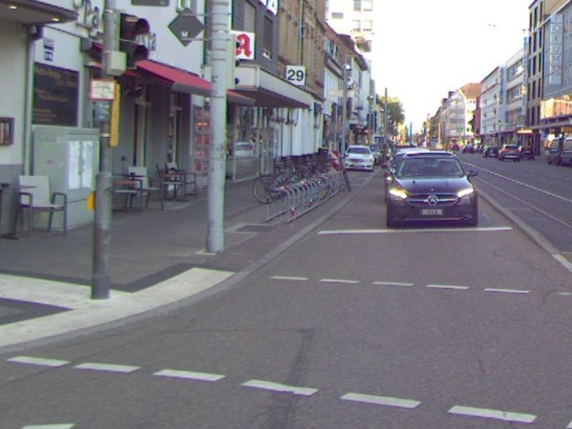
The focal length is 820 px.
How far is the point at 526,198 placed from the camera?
71.7ft

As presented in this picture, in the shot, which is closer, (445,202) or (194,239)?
(194,239)

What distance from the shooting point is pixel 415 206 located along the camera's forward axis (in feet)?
50.1

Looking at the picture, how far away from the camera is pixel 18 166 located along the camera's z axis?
14.4 metres

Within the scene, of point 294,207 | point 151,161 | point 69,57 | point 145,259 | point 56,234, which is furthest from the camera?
point 151,161

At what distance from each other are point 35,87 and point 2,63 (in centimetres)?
118

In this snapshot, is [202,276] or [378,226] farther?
[378,226]

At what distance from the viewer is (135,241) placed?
518 inches

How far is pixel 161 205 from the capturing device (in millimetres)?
19078

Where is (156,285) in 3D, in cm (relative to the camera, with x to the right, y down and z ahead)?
(-136, 73, 976)

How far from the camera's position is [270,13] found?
36.5m

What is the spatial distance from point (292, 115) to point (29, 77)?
3158 centimetres

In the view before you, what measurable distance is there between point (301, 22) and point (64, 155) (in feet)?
106

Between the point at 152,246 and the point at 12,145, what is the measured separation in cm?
319

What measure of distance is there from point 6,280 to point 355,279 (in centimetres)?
380

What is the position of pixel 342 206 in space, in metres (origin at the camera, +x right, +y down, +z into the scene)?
(1.47, -0.19, 21.23)

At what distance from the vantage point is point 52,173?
14.6m

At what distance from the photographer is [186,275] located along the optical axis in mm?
10480

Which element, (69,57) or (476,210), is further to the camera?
(476,210)

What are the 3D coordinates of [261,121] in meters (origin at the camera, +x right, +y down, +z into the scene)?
(-0.93, -3.81, 35.75)

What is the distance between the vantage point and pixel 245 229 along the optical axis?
15.5m

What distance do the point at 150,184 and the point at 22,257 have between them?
10138mm

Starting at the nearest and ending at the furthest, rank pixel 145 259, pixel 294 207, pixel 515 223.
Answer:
1. pixel 145 259
2. pixel 515 223
3. pixel 294 207
